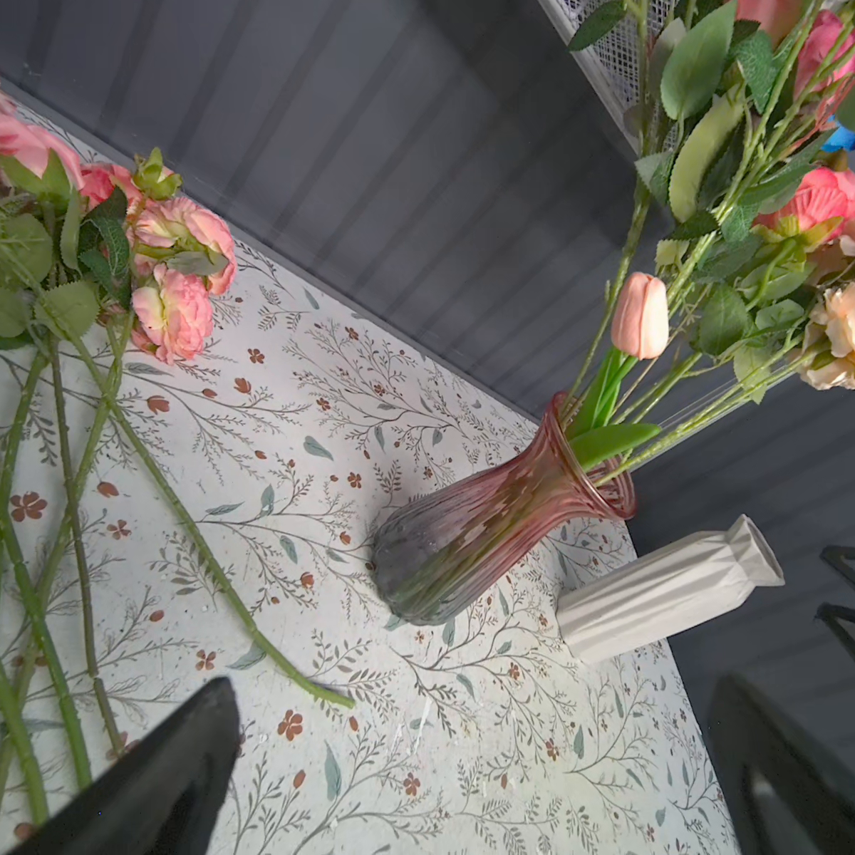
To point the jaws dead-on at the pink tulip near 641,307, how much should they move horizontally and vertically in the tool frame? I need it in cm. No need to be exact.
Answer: Move 10 cm right and 2 cm up.
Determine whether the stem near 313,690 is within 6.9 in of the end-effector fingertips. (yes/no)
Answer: No
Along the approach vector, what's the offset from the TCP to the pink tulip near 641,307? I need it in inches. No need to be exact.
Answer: 8 in more.
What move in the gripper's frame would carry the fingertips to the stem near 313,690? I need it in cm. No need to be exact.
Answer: Shift 10 cm left, 19 cm down and 15 cm forward.
